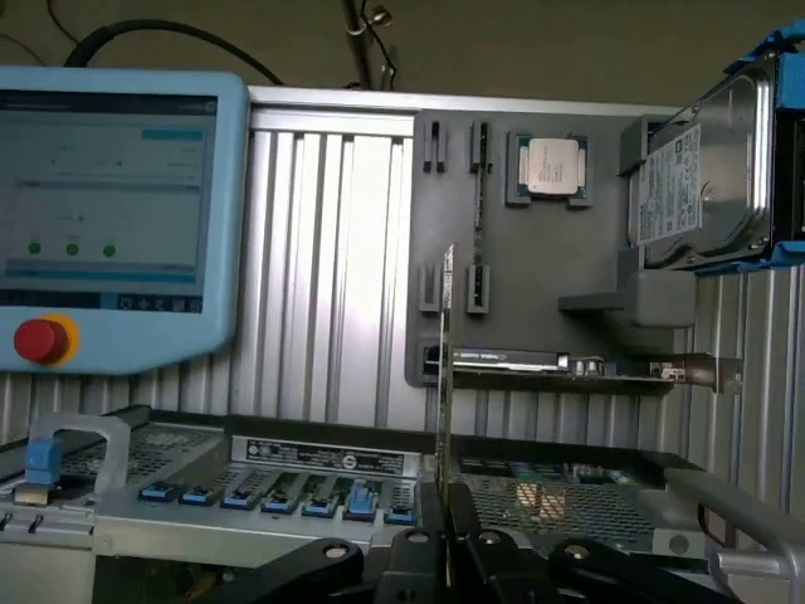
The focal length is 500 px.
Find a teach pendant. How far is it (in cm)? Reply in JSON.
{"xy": [112, 213], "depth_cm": 36.5}
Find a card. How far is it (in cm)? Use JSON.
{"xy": [565, 366], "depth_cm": 30.8}
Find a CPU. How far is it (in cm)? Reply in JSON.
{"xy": [552, 164], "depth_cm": 37.2}
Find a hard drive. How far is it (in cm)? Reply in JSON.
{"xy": [705, 178], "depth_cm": 28.0}
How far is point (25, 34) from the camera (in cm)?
126.9
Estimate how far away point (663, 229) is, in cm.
32.2
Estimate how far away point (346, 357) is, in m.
0.39
